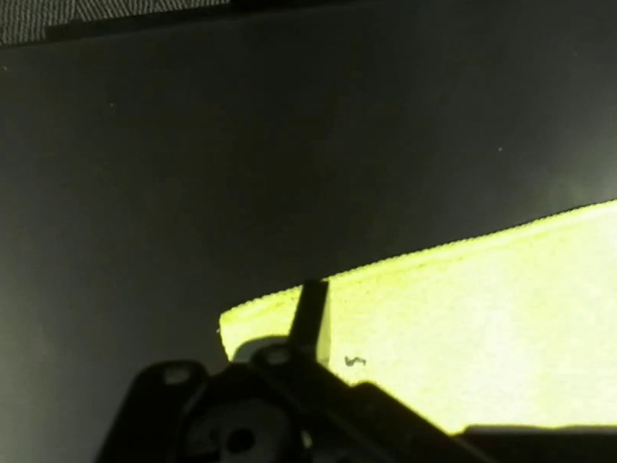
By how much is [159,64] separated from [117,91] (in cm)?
1.5

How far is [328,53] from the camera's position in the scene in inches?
7.42

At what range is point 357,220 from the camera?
201 millimetres

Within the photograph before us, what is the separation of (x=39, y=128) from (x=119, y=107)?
0.03 m

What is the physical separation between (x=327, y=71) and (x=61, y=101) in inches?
3.30

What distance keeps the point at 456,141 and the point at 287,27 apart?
2.81 inches

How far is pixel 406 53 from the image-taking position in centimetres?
19.2

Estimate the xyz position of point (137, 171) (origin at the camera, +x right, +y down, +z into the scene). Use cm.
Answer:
(-5.4, -2.0, 19.0)

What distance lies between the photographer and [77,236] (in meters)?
0.19

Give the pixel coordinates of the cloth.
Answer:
(497,359)

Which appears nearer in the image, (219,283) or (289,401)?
(289,401)

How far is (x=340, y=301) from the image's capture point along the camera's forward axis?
0.21 m

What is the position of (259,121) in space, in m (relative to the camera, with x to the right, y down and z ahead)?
(-0.016, -0.037, 0.190)

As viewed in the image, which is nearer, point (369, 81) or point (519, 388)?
point (369, 81)

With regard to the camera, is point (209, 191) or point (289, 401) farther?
point (209, 191)

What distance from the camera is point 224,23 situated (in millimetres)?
182

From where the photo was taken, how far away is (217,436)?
0.368 feet

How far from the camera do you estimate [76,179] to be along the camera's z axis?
7.47 inches
